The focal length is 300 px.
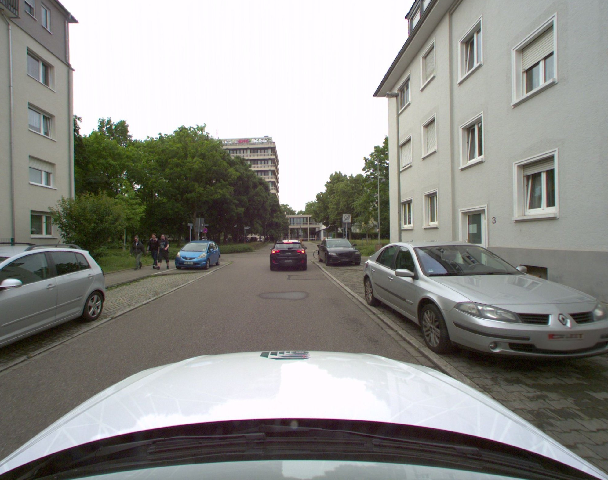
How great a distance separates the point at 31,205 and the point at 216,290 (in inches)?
508

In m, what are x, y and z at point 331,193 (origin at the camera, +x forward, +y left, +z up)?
(60.06, -5.38, 9.14)

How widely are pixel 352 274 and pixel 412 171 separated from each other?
6257 millimetres

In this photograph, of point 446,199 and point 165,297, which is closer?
point 165,297

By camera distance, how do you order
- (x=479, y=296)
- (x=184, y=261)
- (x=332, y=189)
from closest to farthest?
(x=479, y=296) < (x=184, y=261) < (x=332, y=189)

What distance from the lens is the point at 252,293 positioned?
8271mm

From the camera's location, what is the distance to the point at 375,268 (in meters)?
6.22

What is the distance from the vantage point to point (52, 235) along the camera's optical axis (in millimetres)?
15715

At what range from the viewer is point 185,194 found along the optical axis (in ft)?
111

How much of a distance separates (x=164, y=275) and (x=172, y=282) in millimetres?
2364

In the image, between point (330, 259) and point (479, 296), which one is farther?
point (330, 259)

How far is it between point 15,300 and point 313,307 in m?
5.13

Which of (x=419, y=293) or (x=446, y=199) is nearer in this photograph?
(x=419, y=293)

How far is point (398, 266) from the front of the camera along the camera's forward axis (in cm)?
546

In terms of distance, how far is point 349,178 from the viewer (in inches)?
2136

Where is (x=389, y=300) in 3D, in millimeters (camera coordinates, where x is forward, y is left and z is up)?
(5636, -1556, -1111)

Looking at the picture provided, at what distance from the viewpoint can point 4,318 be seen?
3.83 m

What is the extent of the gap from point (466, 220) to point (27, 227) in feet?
65.7

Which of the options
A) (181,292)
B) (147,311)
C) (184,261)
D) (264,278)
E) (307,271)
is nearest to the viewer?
(147,311)

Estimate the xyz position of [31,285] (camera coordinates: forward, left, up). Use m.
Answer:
(4.35, 4.30, -0.72)

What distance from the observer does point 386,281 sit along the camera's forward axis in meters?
5.58

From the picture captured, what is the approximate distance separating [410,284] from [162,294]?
7.21 meters

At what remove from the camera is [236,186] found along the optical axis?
35825mm
